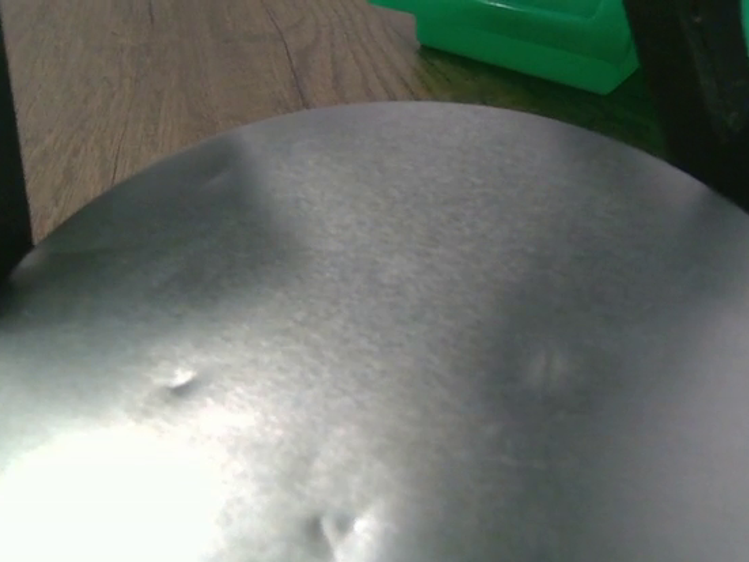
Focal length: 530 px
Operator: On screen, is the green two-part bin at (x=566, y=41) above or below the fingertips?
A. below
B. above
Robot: B
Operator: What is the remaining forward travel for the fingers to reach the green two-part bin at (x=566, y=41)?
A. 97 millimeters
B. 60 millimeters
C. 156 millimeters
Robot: C
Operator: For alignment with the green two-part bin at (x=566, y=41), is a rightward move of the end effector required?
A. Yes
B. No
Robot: A
